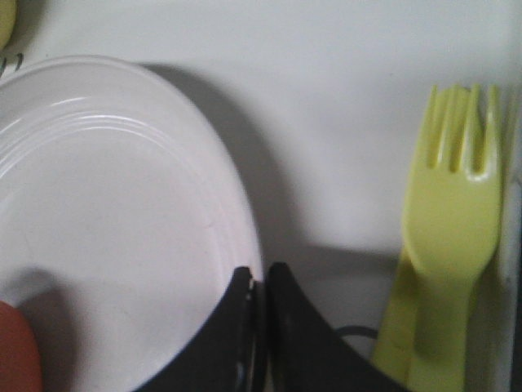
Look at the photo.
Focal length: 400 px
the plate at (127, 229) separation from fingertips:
2.8 inches.
